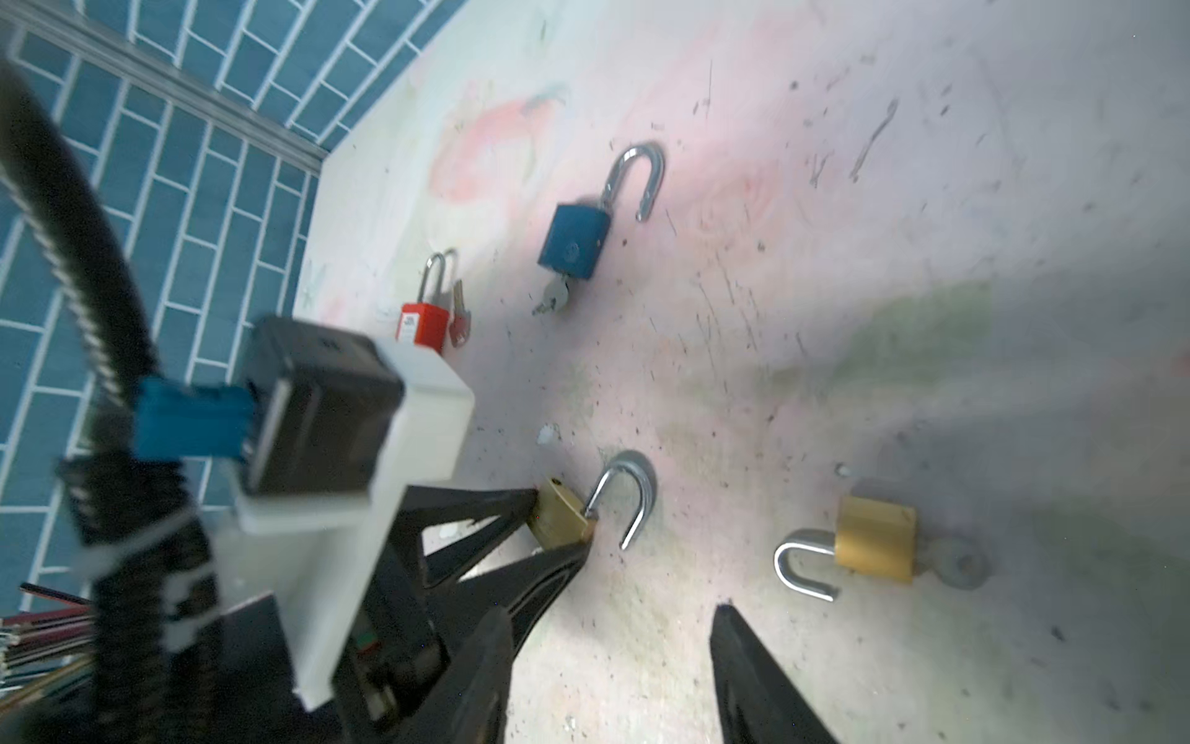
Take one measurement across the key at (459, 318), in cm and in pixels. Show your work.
Real span ≈ 4.5 cm
Edges: (457, 347), (462, 287)
Span in pixels = √((462 − 457)² + (347 − 287)²) = 60 px
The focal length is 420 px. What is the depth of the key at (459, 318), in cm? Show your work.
Distance = focal length × real span / span in pixels = 420 × 4.5 / 60 = 31.5 cm
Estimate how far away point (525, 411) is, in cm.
24.8
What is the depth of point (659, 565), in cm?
17.6
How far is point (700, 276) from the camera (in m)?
0.189
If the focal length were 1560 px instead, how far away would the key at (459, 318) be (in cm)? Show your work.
Distance = focal length × real span / span in pixels = 1560 × 4.5 / 60 = 117.0 cm
